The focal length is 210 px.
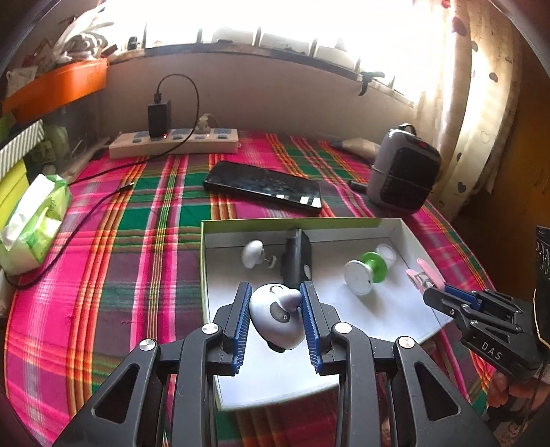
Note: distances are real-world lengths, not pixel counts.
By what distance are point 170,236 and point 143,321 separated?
0.094 m

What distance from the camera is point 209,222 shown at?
6.94 inches

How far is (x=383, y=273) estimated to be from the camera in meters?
0.186

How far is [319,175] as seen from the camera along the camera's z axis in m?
0.358

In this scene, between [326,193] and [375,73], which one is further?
[375,73]

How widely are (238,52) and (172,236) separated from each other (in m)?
0.443

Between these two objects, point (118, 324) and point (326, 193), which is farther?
point (326, 193)

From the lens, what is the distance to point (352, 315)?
17.3cm

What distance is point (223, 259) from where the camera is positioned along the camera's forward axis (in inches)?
7.56

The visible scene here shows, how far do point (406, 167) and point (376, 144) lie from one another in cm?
24.7

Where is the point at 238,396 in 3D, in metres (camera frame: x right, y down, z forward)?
(-0.024, 0.110, 0.110)

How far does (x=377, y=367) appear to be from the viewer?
6.0 cm

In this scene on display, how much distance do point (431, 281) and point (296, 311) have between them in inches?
6.24

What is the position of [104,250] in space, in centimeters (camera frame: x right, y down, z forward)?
(-17.6, 1.7, 16.7)

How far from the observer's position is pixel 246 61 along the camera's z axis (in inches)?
14.39

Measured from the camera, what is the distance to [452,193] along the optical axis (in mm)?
674

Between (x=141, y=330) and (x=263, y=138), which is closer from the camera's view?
(x=141, y=330)
